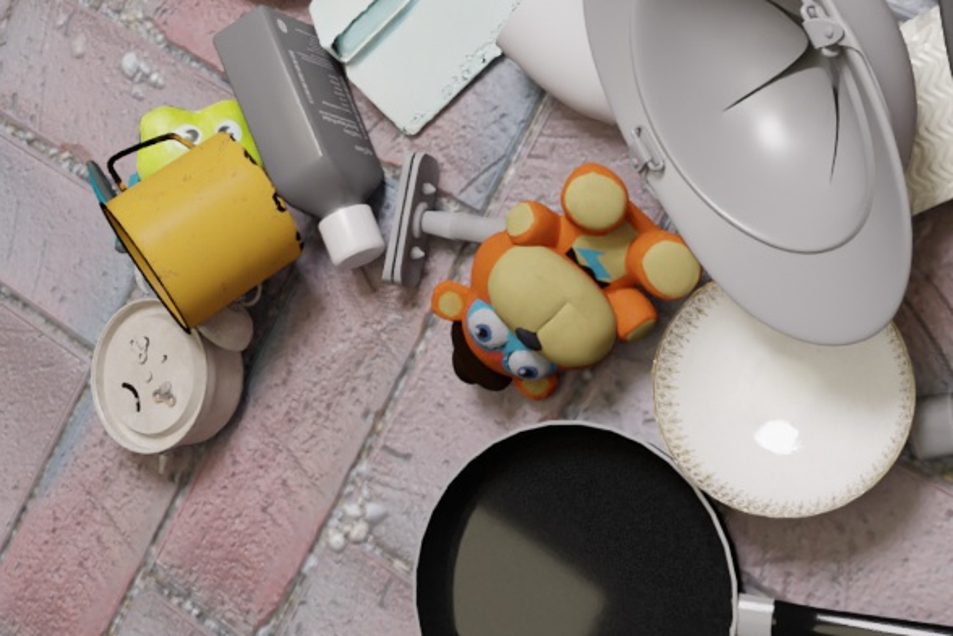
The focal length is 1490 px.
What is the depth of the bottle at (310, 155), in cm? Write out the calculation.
Opposite edges: (257, 7), (364, 265)
Physical size ≈ 18.5 cm
Size in the image = √((364 − 257)² + (265 − 7)²) = 279 px
Distance = focal length × physical size ÷ size in the image = 1490 × 18.5 ÷ 279 = 98.8 cm
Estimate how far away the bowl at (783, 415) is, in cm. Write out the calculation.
Opposite edges: (652, 401), (915, 401)
Physical size ≈ 15.1 cm
Size in the image = 915 − 652 = 263 px
Distance = focal length × physical size ÷ size in the image = 1490 × 15.1 ÷ 263 = 85.5 cm
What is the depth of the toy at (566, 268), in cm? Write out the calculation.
Opposite edges: (459, 379), (643, 213)
Physical size ≈ 14.9 cm
Size in the image = √((643 − 459)² + (379 − 213)²) = 248 px
Distance = focal length × physical size ÷ size in the image = 1490 × 14.9 ÷ 248 = 89.5 cm
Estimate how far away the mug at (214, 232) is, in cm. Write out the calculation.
Opposite edges: (139, 274), (274, 186)
Physical size ≈ 10.3 cm
Size in the image = √((274 − 139)² + (274 − 186)²) = 161 px
Distance = focal length × physical size ÷ size in the image = 1490 × 10.3 ÷ 161 = 95.3 cm
